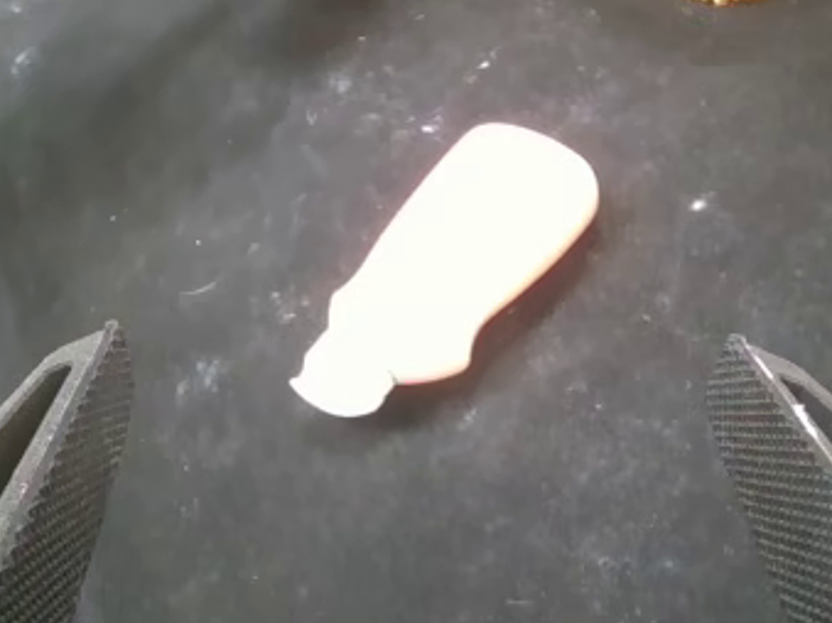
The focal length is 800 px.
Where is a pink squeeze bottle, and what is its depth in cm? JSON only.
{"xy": [465, 256], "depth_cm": 26.0}
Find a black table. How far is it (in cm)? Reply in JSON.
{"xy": [74, 219], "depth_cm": 38.2}
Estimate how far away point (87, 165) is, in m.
0.40
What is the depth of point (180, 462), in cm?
28.6
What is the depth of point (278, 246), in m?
0.32
